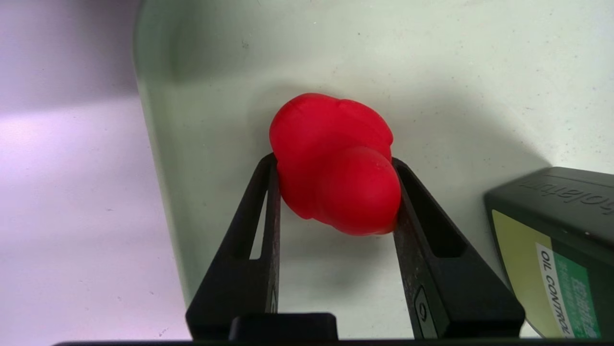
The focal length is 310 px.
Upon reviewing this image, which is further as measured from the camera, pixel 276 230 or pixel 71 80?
pixel 71 80

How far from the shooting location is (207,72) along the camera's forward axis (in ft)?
0.391

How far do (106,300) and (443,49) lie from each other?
177mm

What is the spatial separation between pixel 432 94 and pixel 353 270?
7.8 centimetres

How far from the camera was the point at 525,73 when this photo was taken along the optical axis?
11.7cm

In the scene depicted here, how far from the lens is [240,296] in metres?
0.075

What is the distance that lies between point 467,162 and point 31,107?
7.01 inches

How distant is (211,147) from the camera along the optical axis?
0.124 m

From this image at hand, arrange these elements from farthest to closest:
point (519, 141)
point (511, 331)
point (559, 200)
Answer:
point (519, 141) > point (559, 200) > point (511, 331)

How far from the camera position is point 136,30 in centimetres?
11.9

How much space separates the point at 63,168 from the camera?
5.06 inches

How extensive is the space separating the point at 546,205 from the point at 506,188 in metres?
0.022

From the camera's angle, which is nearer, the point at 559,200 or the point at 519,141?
the point at 559,200

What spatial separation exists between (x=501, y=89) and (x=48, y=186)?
18.9cm

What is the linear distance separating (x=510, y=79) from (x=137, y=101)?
147 millimetres

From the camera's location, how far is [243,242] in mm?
92

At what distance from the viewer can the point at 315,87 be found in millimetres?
120

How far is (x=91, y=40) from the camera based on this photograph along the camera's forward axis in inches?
4.74

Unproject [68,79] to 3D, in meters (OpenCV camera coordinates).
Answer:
(-0.096, -0.038, 0.123)

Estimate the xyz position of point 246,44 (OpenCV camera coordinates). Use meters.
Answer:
(-0.023, -0.050, 0.117)

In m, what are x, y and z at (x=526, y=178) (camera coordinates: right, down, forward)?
(0.086, 0.001, 0.120)

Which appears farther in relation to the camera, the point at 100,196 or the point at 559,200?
the point at 100,196

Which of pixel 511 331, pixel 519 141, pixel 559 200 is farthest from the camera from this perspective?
pixel 519 141
